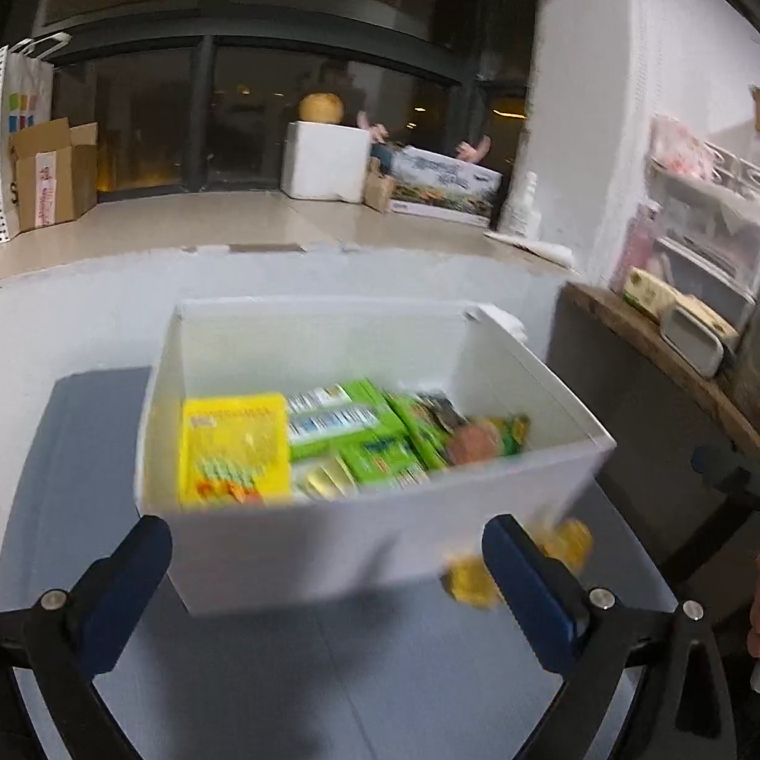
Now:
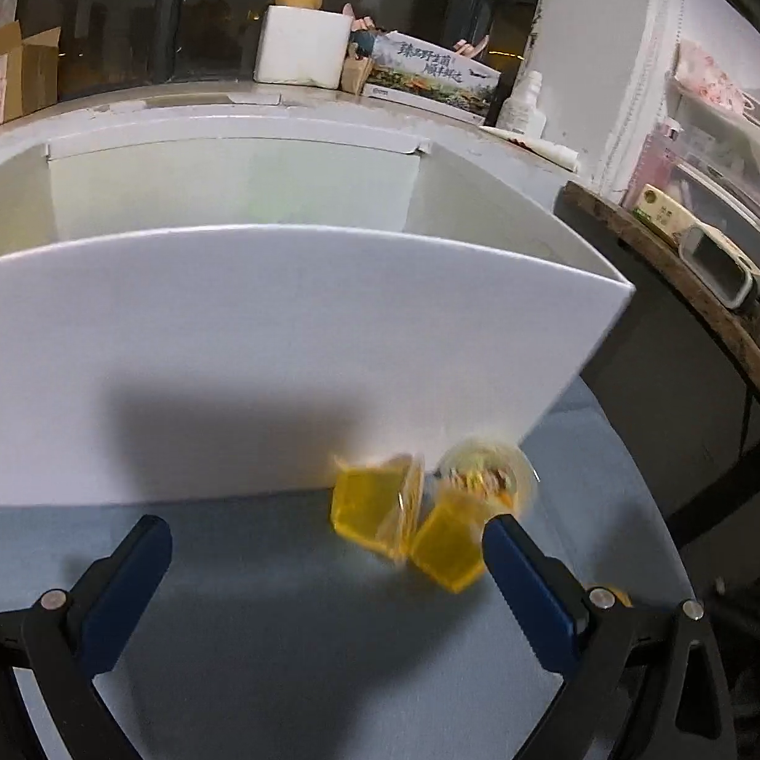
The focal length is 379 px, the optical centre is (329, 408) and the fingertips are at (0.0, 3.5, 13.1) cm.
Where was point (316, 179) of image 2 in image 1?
[394, 344]
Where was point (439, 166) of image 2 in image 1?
[484, 331]
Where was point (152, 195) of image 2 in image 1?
[270, 359]
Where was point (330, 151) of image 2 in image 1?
[403, 322]
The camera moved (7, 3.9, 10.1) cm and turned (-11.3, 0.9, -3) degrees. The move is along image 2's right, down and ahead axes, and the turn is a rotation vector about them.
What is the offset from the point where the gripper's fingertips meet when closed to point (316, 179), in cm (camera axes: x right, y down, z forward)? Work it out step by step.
In image 1: (394, 344)
Lens distortion: too large to triangulate
Depth ≈ 23.6 cm
Right of the camera ≈ -0.9 cm
Down from the camera ≈ -16.4 cm
Offset = (right, down, depth) - fingertips = (-0.9, -16.4, 23.6) - (0.0, 3.5, 13.1) = (-0.9, -19.9, 10.5) cm
Is that point where the fingertips would close? no
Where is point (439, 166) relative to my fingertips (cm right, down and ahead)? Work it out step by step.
In image 1: (484, 331)
Lens distortion: too large to triangulate
Depth ≈ 22.2 cm
Right of the camera ≈ 7.8 cm
Down from the camera ≈ -17.3 cm
Offset = (right, down, depth) - fingertips = (7.8, -17.3, 22.2) - (0.0, 3.5, 13.1) = (7.8, -20.8, 9.1) cm
Is that point where the fingertips would close? no
